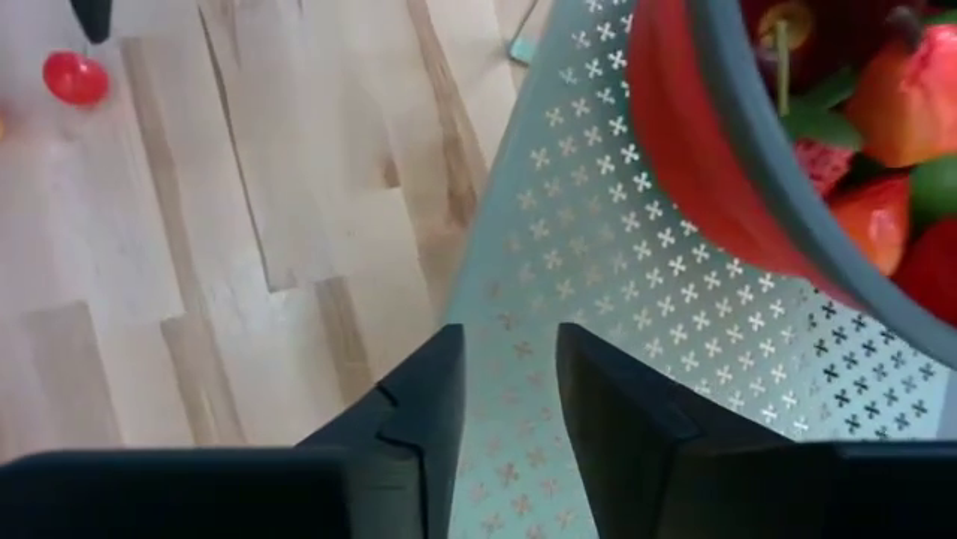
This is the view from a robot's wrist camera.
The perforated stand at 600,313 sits seven centimetres from the gripper's fingertips.
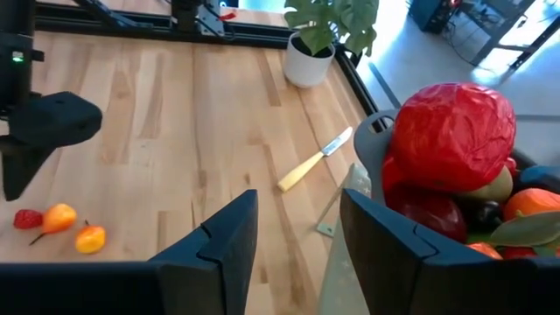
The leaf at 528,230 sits sixteen centimetres from the gripper's fingertips.
